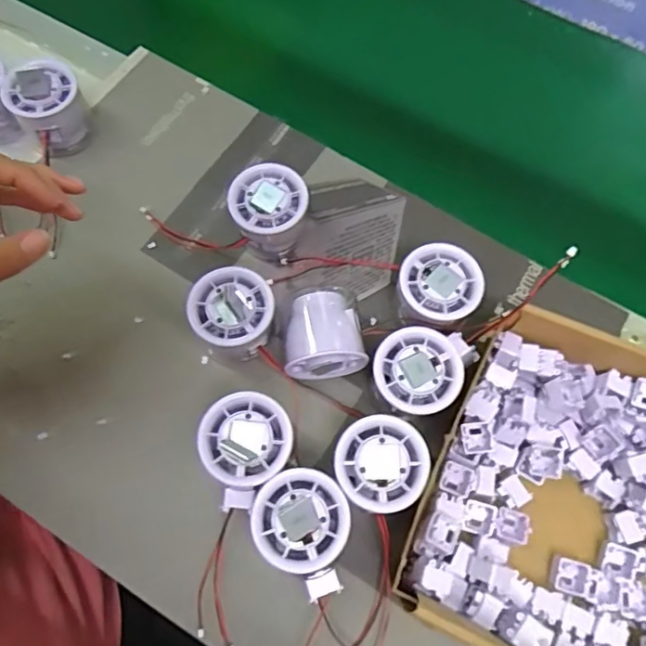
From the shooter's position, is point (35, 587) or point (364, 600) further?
point (35, 587)

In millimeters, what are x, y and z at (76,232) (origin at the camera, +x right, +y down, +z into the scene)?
(-209, -77, 473)

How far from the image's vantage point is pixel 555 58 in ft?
1.981

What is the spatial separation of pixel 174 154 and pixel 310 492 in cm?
32.6

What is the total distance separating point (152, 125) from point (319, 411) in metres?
0.300

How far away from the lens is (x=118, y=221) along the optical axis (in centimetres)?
47.3

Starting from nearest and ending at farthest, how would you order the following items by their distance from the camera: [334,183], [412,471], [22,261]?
[22,261], [412,471], [334,183]

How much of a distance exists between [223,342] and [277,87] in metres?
0.552

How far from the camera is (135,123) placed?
506 mm

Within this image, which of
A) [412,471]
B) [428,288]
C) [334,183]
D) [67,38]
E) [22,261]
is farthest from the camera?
[67,38]

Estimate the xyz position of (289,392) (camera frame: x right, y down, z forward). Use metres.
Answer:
(-0.026, 0.052, 0.420)

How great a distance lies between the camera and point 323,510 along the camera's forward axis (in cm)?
33.5

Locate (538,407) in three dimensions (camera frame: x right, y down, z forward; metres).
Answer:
(0.149, 0.059, 0.385)

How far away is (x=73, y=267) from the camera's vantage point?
1.501ft

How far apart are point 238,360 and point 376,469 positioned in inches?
5.54

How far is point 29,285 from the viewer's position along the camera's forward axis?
44.9 cm

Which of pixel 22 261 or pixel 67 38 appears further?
pixel 67 38

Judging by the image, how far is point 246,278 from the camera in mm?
393

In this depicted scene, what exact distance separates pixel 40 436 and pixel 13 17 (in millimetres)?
455

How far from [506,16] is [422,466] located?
1.721 ft

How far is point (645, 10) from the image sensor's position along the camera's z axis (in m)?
0.236

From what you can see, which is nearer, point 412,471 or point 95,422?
point 412,471

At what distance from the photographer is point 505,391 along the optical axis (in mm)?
395
